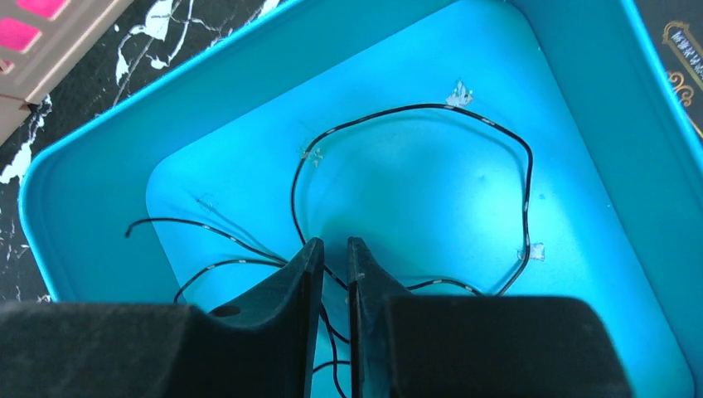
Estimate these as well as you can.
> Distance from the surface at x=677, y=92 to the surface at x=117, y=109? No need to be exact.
Estimated: 181 millimeters.
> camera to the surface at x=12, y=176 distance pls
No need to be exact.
That's 188 millimeters.
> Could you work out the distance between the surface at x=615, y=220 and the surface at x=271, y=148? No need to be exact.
It comes to 139 millimeters.
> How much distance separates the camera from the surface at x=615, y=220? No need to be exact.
Somewhere near 132 millimeters.
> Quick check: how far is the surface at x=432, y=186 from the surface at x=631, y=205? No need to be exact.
Roughly 67 millimeters.
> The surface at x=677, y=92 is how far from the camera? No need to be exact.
Estimated at 120 millimeters.
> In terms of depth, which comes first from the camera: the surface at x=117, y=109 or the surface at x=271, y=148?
Should be the surface at x=117, y=109.
